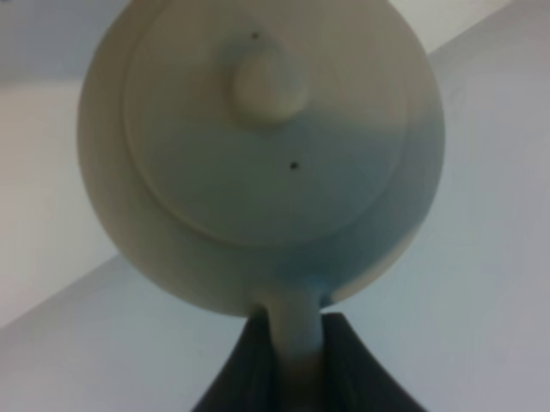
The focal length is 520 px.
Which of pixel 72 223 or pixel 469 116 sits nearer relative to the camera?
pixel 72 223

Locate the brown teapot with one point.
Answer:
(259,146)

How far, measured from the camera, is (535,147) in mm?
497

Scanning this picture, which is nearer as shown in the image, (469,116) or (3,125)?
(3,125)

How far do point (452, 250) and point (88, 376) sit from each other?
0.331 metres

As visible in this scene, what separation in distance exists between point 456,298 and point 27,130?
376 mm

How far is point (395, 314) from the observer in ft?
1.557

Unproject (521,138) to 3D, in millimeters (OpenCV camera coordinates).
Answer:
(231, -65, 500)

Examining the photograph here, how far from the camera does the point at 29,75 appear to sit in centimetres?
22.3

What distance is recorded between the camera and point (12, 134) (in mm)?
249

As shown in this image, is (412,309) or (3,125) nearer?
(3,125)

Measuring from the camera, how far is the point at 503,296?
0.471 m

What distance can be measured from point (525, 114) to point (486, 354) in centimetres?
22.8

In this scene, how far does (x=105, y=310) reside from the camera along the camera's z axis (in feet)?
1.403

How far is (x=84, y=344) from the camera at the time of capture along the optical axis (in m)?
0.423

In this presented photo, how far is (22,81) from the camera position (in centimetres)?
22.4

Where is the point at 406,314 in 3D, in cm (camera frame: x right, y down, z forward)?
(11.6, 9.7, 47.4)
